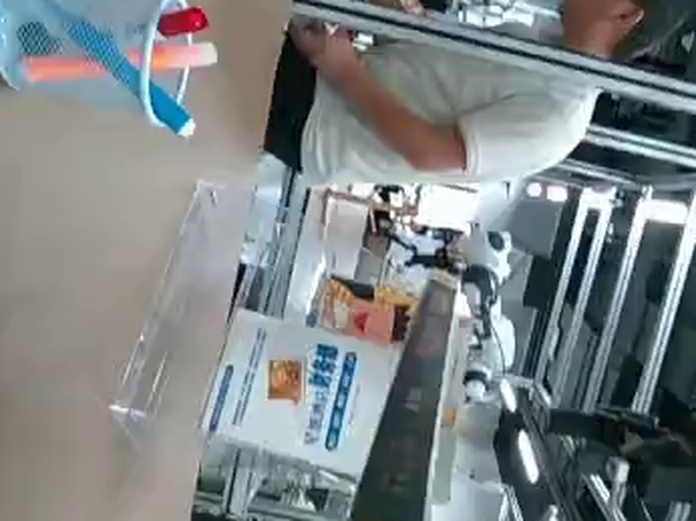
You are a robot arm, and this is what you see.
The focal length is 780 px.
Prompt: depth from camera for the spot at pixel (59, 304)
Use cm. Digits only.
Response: 70.4

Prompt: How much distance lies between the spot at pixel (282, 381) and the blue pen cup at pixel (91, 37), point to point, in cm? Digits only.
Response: 54.4

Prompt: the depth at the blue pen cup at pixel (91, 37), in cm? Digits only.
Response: 53.9

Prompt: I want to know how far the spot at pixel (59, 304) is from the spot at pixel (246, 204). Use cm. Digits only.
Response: 65.0

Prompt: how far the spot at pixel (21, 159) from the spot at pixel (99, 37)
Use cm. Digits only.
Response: 11.7

